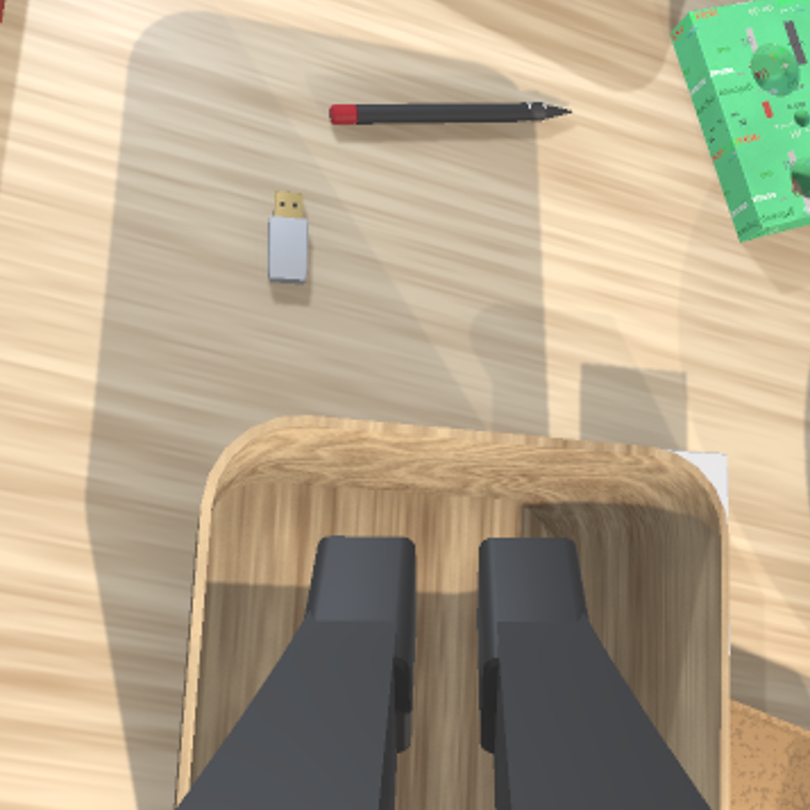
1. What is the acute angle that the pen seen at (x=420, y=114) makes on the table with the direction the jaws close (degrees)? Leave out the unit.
9
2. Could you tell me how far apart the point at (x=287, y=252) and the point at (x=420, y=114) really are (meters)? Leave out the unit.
0.09
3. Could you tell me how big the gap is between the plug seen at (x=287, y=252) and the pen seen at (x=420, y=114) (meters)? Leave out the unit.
0.04
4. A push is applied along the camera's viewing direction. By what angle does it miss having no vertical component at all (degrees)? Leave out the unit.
74
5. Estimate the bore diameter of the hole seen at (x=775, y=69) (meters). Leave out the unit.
0.03
